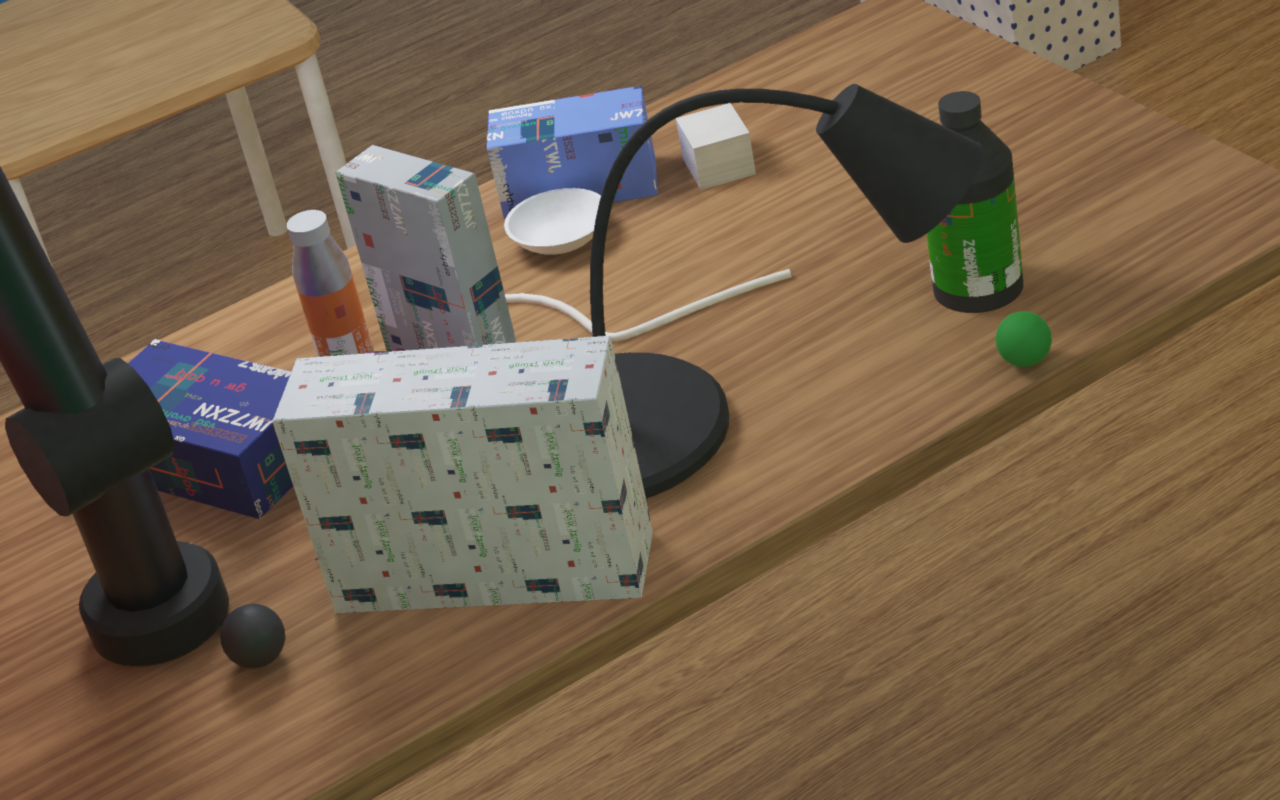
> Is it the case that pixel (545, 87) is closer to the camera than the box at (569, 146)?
no
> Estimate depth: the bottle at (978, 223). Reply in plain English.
Close to 1.72 m.
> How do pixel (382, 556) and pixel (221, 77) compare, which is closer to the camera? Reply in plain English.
Going with pixel (382, 556).
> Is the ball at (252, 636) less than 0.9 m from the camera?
no
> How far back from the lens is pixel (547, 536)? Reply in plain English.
1.55 m or so.
